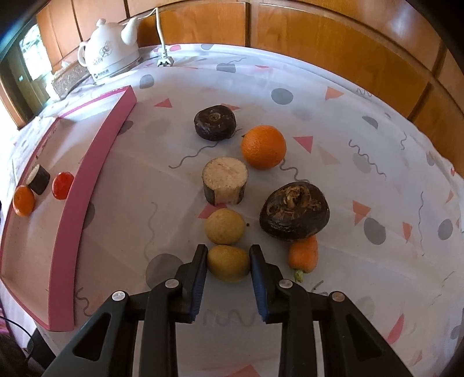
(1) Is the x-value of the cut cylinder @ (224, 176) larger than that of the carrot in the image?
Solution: no
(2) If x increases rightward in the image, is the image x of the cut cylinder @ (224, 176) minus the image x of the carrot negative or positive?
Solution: negative
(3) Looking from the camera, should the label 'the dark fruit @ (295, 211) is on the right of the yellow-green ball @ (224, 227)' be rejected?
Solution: no
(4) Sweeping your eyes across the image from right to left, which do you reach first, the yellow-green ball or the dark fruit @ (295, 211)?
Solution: the dark fruit
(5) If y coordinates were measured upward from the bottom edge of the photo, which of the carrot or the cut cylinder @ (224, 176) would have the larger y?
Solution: the cut cylinder
